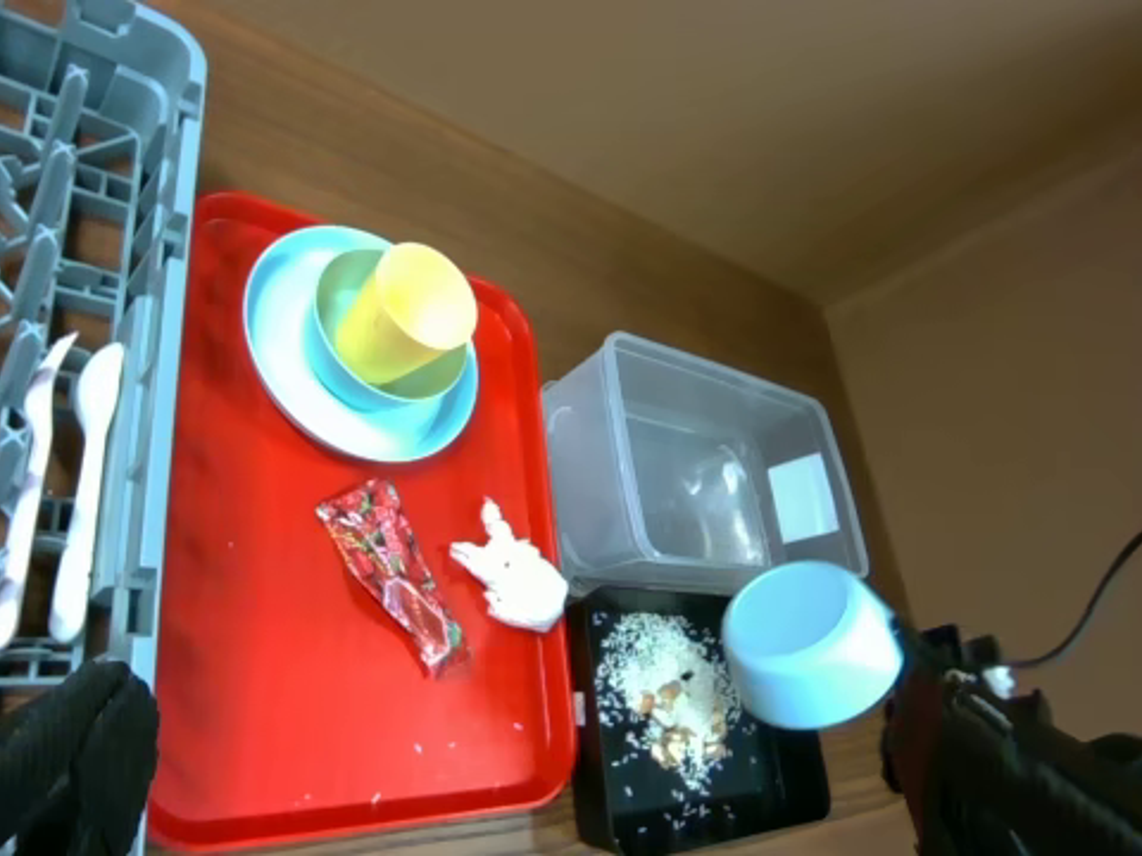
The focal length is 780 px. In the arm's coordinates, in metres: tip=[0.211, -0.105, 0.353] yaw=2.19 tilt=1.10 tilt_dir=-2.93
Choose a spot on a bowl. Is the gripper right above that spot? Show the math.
Bowl: pixel (431, 381)
Where the gripper would land: (29, 802)
Offset right in the image ~ 0.165 m
Offset up in the image ~ 0.267 m
Image right, in the arm's axes = (cos(yaw), sin(yaw)) = (cos(2.19), sin(2.19)) = (-0.580, 0.814)
Image up, in the arm's axes = (-sin(yaw), cos(yaw)) = (-0.814, -0.580)
Move = offset right * image right + offset up * image up = 0.165 * (-0.580, 0.814) + 0.267 * (-0.814, -0.580) = (-0.313, -0.021) m
Target = tip + move = (0.211, -0.105) + (-0.313, -0.021) = (-0.102, -0.126) m
Length of the move = sqrt((-0.313)**2 + (-0.021)**2) = 0.314 m
Lined up (within 0.02 m)? 0.314 >= 0.02, so no
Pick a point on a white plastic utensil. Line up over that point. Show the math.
White plastic utensil: pixel (98, 388)
Where the gripper would land: (29, 802)
Offset right in the image ~ -0.027 m (as if seen from straight overhead; perspective puts the point's pixel right of the landing spot)
Offset up in the image ~ 0.191 m
Image right, in the arm's axes = (cos(yaw), sin(yaw)) = (cos(2.19), sin(2.19)) = (-0.580, 0.814)
Image up, in the arm's axes = (-sin(yaw), cos(yaw)) = (-0.814, -0.580)
Move = offset right * image right + offset up * image up = -0.027 * (-0.580, 0.814) + 0.191 * (-0.814, -0.580) = (-0.140, -0.133) m
Target = tip + move = (0.211, -0.105) + (-0.140, -0.133) = (0.071, -0.238) m
Length of the move = sqrt((-0.140)**2 + (-0.133)**2) = 0.193 m
Already lined up (within 0.02 m)? 0.193 >= 0.02, so no
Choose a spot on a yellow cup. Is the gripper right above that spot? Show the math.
Yellow cup: pixel (410, 322)
Where the gripper would land: (29, 802)
Offset right in the image ~ 0.121 m
Offset up in the image ~ 0.272 m
Image right, in the arm's axes = (cos(yaw), sin(yaw)) = (cos(2.19), sin(2.19)) = (-0.580, 0.814)
Image up, in the arm's axes = (-sin(yaw), cos(yaw)) = (-0.814, -0.580)
Move = offset right * image right + offset up * image up = 0.121 * (-0.580, 0.814) + 0.272 * (-0.814, -0.580) = (-0.292, -0.059) m
Target = tip + move = (0.211, -0.105) + (-0.292, -0.059) = (-0.081, -0.164) m
Length of the move = sqrt((-0.292)**2 + (-0.059)**2) = 0.298 m
Lined up (within 0.02 m)? 0.298 >= 0.02, so no
